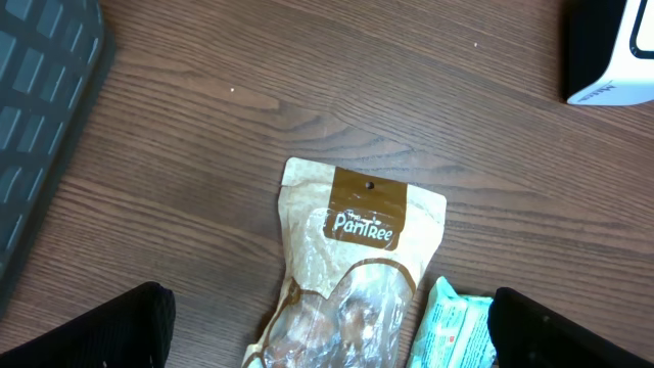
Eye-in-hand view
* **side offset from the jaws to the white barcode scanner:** Right 24 centimetres
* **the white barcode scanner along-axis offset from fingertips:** 24 centimetres
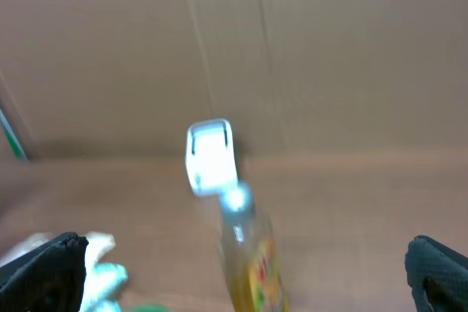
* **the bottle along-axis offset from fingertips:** 14 centimetres
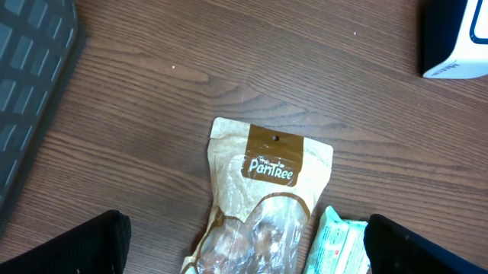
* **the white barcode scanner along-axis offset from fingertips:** 22 centimetres
